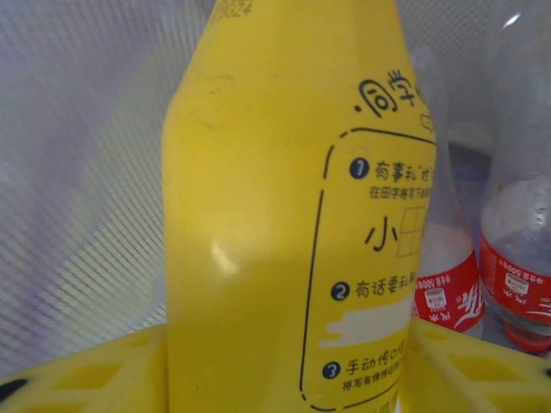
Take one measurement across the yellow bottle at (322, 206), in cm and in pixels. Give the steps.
Physical size ≈ 5.6 cm
Opposite edges: (164, 206), (427, 206)
Size in the image = 427 - 164 = 263 px
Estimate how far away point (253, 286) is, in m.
0.063
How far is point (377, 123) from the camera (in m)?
0.063
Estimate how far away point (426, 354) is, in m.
0.073
